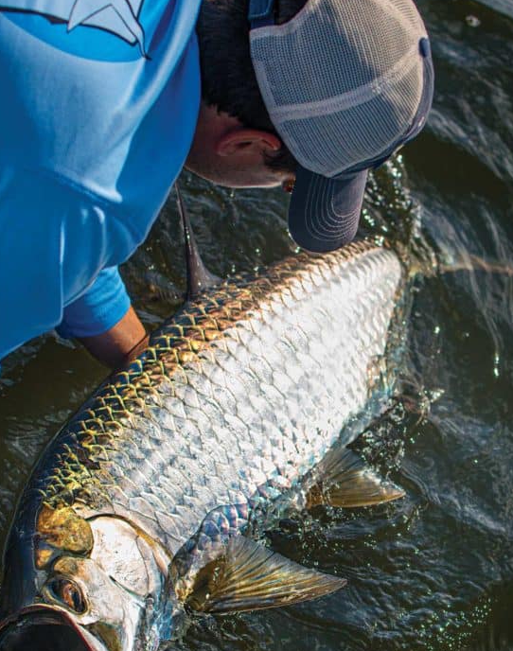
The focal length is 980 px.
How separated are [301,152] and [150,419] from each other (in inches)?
49.0

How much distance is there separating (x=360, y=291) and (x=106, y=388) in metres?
1.30

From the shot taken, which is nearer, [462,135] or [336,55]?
[336,55]

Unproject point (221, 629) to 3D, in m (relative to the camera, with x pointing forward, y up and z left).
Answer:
(3.75, -1.16, 0.14)

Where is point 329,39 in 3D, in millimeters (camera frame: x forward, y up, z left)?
(2595, 755, -194)

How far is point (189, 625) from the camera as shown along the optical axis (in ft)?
12.0

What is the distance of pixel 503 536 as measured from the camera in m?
4.27

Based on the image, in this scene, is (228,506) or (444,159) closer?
(228,506)

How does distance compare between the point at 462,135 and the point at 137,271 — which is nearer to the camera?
the point at 137,271

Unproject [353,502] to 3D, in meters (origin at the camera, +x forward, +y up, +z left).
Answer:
(4.04, -0.73, -0.40)

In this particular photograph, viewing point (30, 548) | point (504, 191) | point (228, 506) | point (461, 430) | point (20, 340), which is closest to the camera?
point (20, 340)

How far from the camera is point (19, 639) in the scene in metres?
2.99

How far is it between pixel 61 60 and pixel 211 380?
5.48 feet

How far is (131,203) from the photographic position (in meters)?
2.49

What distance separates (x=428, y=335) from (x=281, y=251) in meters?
0.86

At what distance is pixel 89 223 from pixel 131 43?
467mm

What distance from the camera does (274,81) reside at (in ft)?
8.64

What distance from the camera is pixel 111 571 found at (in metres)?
3.13

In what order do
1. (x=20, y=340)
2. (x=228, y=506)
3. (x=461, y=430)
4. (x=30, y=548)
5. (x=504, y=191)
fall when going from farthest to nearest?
(x=504, y=191), (x=461, y=430), (x=228, y=506), (x=30, y=548), (x=20, y=340)

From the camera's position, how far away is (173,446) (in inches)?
140

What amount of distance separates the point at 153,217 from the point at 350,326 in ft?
5.89

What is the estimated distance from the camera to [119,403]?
11.7 ft

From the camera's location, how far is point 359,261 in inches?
174
